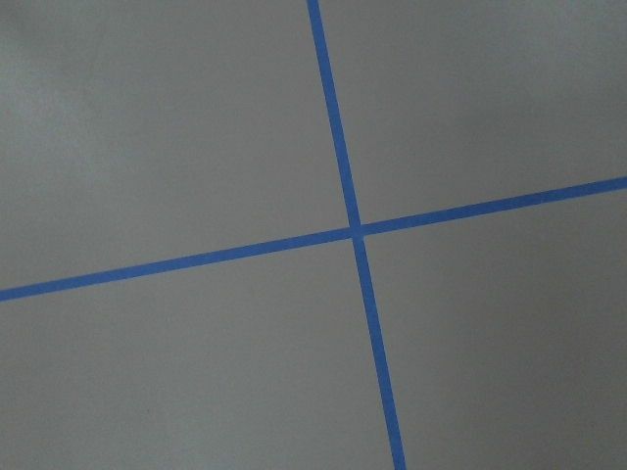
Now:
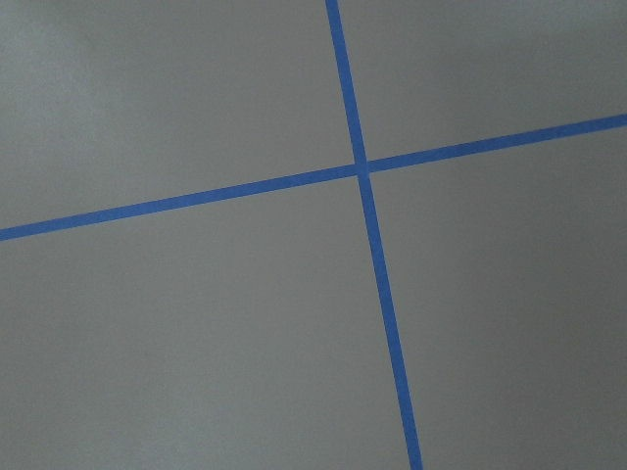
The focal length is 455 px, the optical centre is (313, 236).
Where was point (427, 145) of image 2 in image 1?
[418, 209]
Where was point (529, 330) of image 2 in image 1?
[517, 386]
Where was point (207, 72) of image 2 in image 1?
[207, 139]
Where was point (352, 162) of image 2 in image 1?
[347, 225]
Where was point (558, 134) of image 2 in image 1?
[543, 199]
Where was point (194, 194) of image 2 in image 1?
[195, 256]
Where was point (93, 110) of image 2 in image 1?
[97, 174]
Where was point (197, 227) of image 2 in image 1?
[198, 288]
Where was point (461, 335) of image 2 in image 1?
[453, 391]
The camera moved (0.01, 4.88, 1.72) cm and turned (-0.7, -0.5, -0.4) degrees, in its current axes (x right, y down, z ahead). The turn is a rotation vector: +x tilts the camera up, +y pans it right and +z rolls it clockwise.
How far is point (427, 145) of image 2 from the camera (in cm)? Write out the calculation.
Match in image 1: (418, 209)
Lens distortion: small
Without the rotation = (418, 209) rotated by (0.7, 0.5, 0.4) degrees = (422, 204)
Shift in y = 204 - 145 = 59 px
Pixels from centre = 204 - 236 = -32 px
Depth = (focal length * move down - pixels from centre * move ahead) / shift = (455 * 4.88 - (-32) * 1.72) / 59 = (2220.4 - (-55.04)) / 59 = 2275.44 / 59 = 38.6 cm
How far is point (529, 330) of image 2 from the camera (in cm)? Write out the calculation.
Match in image 1: (517, 386)
Lens distortion: small
Without the rotation = (517, 386) rotated by (0.7, 0.5, 0.4) degrees = (520, 382)
Shift in y = 382 - 330 = 52 px
Pixels from centre = 382 - 236 = 146 px
Depth = (focal length * move down - pixels from centre * move ahead) / shift = (455 * 4.88 - 146 * 1.72) / 52 = (2220.4 - 251.12) / 52 = 1969.28 / 52 = 37.9 cm
